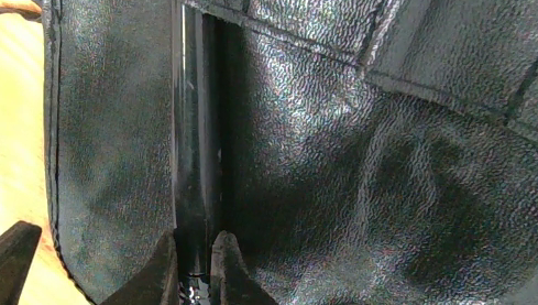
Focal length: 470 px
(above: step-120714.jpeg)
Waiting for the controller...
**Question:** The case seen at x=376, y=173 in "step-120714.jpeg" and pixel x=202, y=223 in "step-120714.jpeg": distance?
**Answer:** approximately 0.049 m

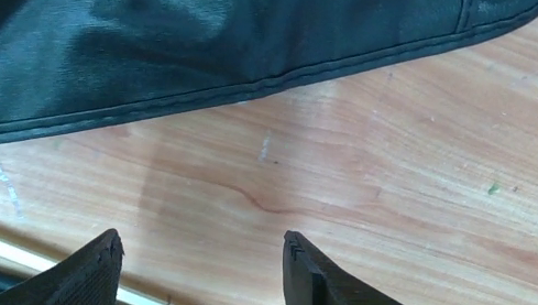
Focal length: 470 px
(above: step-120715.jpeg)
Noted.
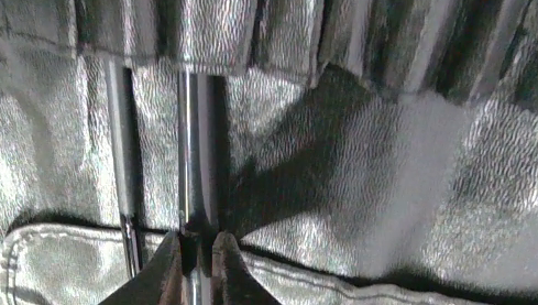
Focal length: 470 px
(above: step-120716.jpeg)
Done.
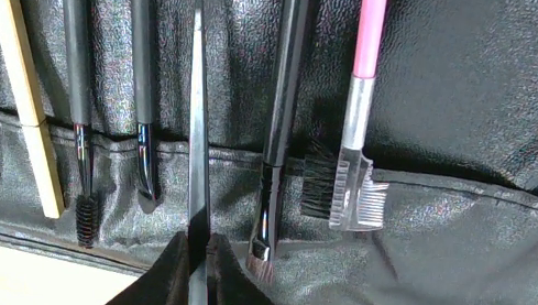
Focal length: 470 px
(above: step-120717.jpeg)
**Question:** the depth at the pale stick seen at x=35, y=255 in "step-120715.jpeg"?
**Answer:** approximately 0.160 m

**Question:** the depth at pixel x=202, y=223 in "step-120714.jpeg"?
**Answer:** approximately 0.132 m

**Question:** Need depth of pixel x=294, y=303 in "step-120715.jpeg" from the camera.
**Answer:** approximately 0.124 m

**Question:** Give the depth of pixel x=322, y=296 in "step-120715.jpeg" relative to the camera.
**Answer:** approximately 0.092 m

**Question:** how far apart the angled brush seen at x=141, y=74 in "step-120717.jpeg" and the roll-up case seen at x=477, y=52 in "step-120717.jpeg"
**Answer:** approximately 0.088 m

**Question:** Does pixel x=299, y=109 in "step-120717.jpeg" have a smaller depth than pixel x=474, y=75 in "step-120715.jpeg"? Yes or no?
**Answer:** yes

